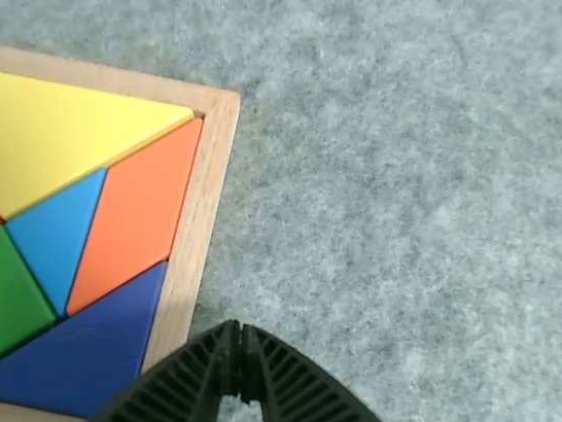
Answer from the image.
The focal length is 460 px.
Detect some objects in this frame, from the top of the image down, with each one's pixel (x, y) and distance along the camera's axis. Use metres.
- orange parallelogram block: [134, 223], 0.144 m
- dark blue triangle block: [50, 236], 0.141 m

